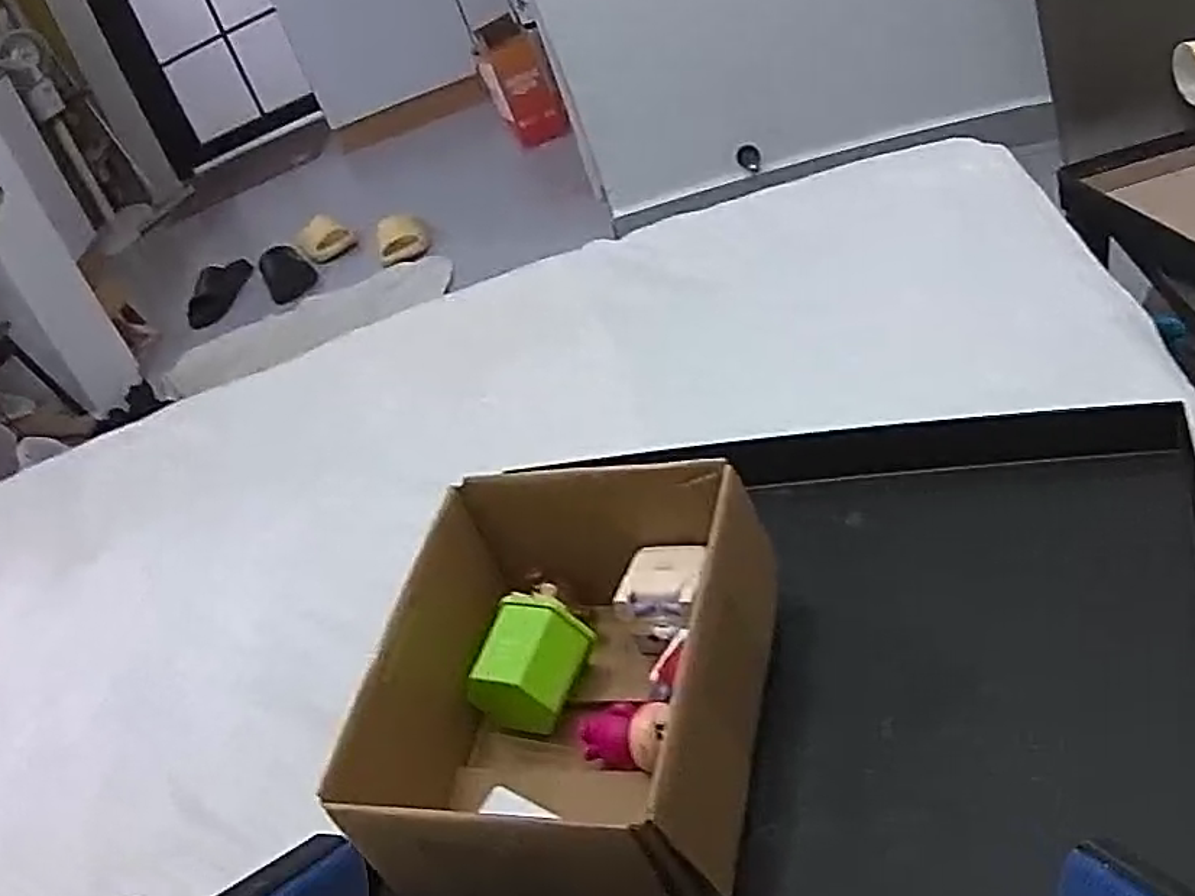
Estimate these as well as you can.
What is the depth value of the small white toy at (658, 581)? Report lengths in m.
Estimated at 0.531 m.
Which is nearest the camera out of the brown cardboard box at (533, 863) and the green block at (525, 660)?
The brown cardboard box, I think.
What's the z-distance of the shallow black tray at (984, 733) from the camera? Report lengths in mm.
I'd say 483 mm.
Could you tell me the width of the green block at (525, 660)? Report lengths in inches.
2.0 in
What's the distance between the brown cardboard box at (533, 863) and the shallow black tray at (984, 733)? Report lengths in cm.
That's roughly 21.2 cm.
